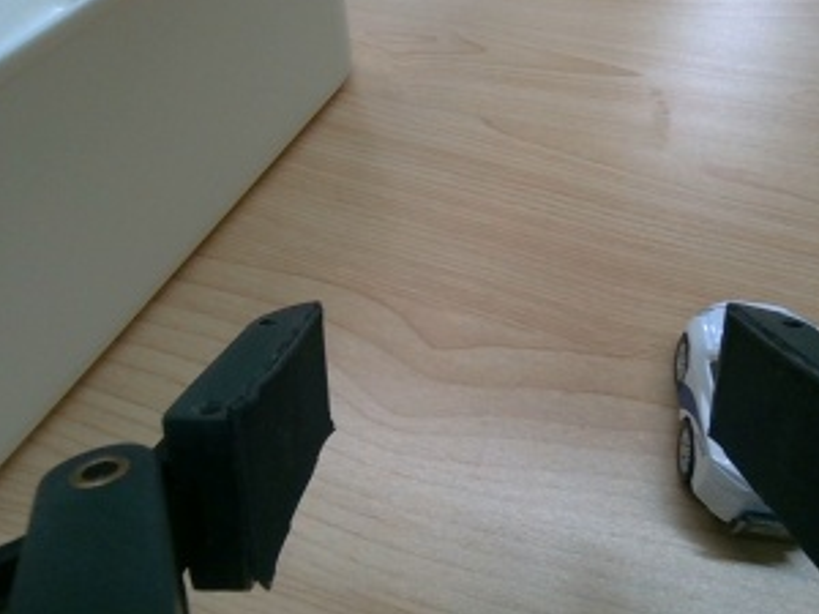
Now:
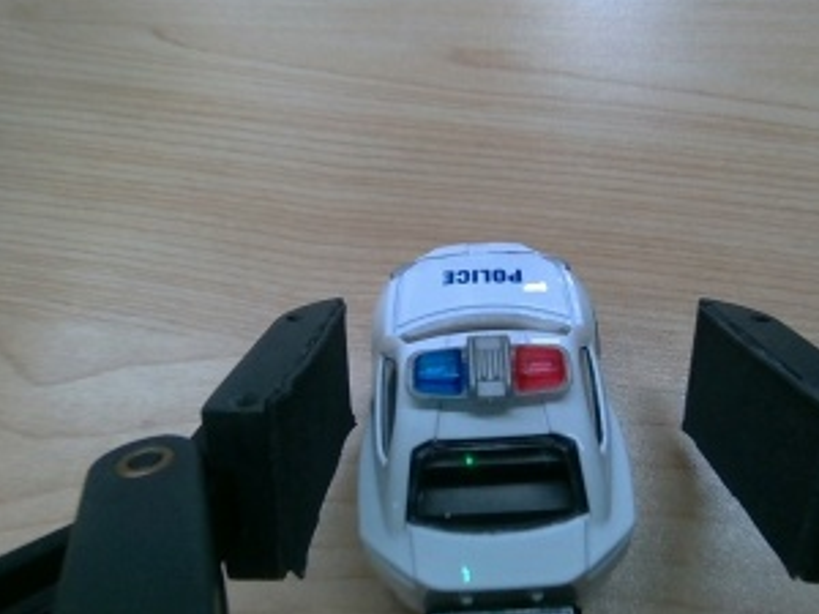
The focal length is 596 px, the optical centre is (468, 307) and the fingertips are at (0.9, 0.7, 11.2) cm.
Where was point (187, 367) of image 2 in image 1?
[534, 352]
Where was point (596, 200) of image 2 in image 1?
[816, 287]
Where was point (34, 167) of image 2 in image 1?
[413, 204]
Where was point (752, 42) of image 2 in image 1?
out of view
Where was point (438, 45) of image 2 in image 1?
[694, 159]
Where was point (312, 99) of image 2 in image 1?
[604, 186]
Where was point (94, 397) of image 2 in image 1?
[474, 361]
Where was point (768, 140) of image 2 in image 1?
out of view
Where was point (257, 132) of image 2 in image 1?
[568, 203]
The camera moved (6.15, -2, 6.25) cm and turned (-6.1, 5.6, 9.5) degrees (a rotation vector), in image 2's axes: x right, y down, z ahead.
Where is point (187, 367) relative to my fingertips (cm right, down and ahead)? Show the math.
Match in image 1: (534, 352)
Lens distortion: small
With the camera's turn undone = (534, 352) rotated by (6.1, -5.6, -9.5) degrees = (477, 282)
Shift in x = 477 - 187 = 290 px
Pixels from centre = 477 - 468 = 9 px
Depth = (focal length * move right - pixels from centre * move ahead) / shift = (596 * 6.15 - 9 * 6.25) / 290 = (3665.4 - 56.25) / 290 = 3609.15 / 290 = 12.4 cm
Right of the camera = (x - centre x) * depth / focal length = (187 - 468) * 12.4 / 596 = -5.8 cm
Down from the camera = (y - centre y) * depth / focal length = (367 - 307) * 12.4 / 596 = 1.2 cm
Offset = (right, down, depth) - fingertips = (-5.8, 1.2, 12.4) - (0.9, 0.7, 11.2) = (-6.7, 0.5, 1.2) cm
Between the fingers? no
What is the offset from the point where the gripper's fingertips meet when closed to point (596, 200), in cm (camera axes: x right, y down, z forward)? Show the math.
Match in image 1: (816, 287)
Lens distortion: small
With the camera's turn undone = (816, 287) rotated by (6.1, -5.6, -9.5) degrees = (733, 175)
Shift in x = 733 - 596 = 137 px
Pixels from centre = 733 - 468 = 265 px
Depth = (focal length * move right - pixels from centre * move ahead) / shift = (596 * 6.15 - 265 * 6.25) / 137 = (3665.4 - 1656.25) / 137 = 2009.15 / 137 = 14.7 cm
Right of the camera = (x - centre x) * depth / focal length = (596 - 468) * 14.7 / 596 = 3.2 cm
Down from the camera = (y - centre y) * depth / focal length = (200 - 307) * 14.7 / 596 = -2.6 cm
Offset = (right, down, depth) - fingertips = (3.2, -2.6, 14.7) - (0.9, 0.7, 11.2) = (2.3, -3.3, 3.5) cm
Between the fingers? no
